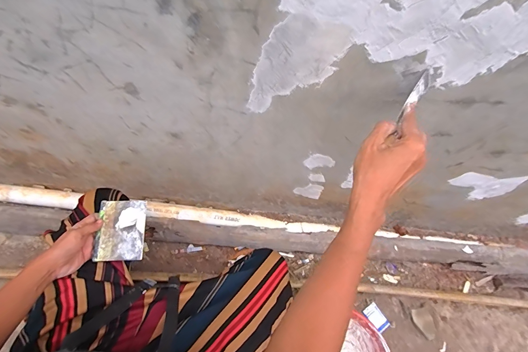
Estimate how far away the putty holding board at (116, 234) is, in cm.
59.1
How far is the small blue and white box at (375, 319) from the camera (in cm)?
82.2
